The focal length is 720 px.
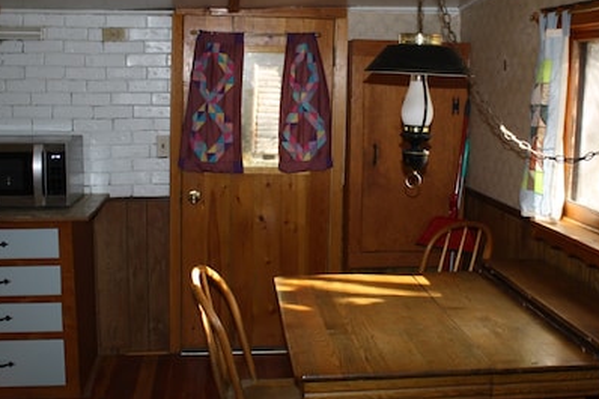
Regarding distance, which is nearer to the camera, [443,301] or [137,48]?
[443,301]

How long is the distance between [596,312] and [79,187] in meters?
2.81

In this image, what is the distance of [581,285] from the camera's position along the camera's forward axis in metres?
2.75

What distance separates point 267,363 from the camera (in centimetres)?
420

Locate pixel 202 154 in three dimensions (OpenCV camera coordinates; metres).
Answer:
(-0.55, -0.26, 4.12)

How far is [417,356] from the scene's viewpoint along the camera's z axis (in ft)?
6.95

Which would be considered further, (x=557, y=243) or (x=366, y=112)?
(x=366, y=112)

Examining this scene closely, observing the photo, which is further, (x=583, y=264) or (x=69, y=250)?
(x=69, y=250)

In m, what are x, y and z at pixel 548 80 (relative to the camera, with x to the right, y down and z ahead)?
(1.00, -0.48, 2.82)

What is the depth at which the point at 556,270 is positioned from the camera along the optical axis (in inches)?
117

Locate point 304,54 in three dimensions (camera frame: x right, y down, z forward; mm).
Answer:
(30, -832, 4101)

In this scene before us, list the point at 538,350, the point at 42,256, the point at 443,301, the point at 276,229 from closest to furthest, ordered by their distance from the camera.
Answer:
the point at 538,350 < the point at 443,301 < the point at 42,256 < the point at 276,229

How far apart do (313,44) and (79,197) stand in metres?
1.57

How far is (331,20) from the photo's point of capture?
412 centimetres

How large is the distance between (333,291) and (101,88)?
2120 millimetres

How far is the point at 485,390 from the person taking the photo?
2030 millimetres

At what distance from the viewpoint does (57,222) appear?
11.7 ft

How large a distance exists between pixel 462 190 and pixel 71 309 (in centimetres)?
221

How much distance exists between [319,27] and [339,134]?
2.06 ft

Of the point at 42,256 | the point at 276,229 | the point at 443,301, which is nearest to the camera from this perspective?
the point at 443,301

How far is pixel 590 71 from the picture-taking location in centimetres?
288

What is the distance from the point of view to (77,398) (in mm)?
3725

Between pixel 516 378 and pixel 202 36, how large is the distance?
8.97ft
